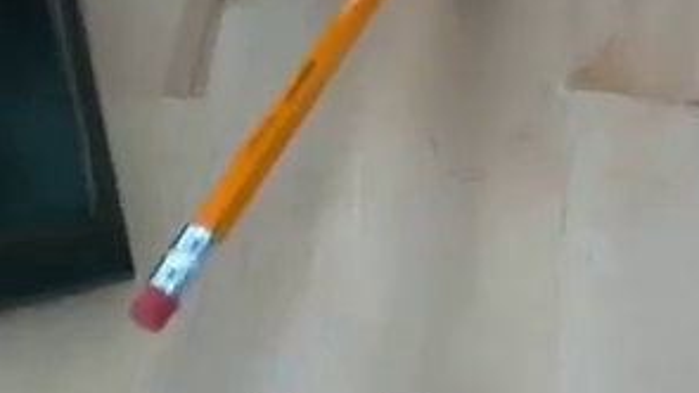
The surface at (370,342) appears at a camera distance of 17cm.
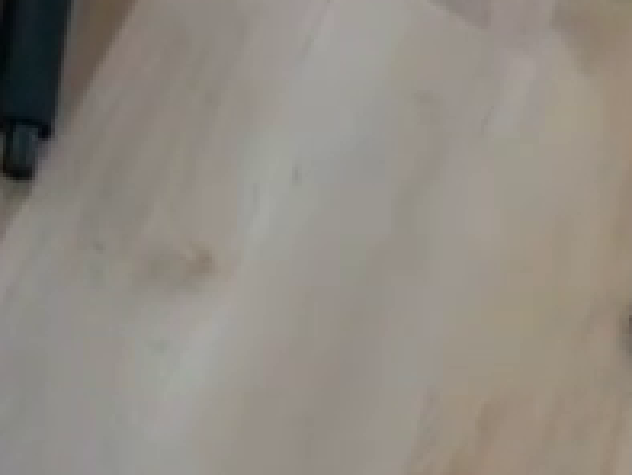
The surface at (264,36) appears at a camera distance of 24cm.
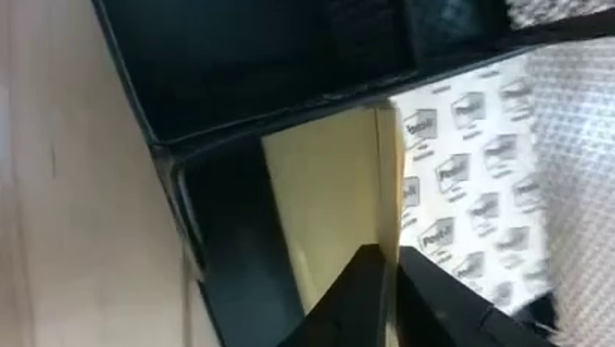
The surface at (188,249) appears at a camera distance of 12cm.
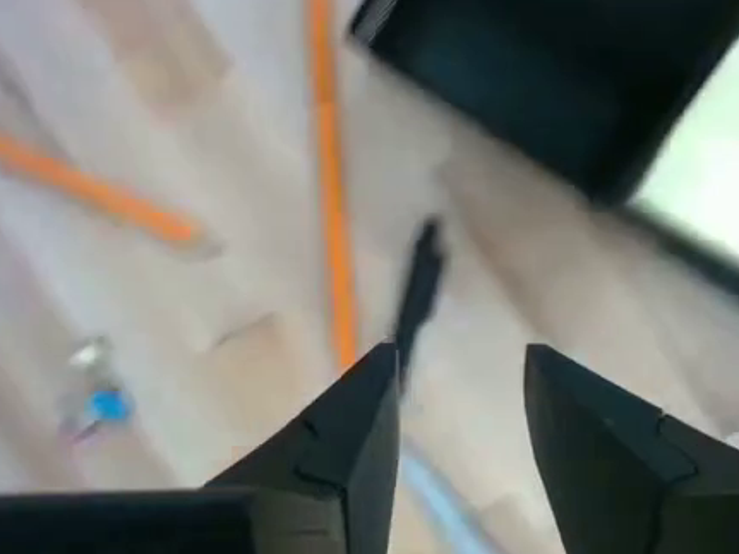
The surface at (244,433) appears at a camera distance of 26cm.
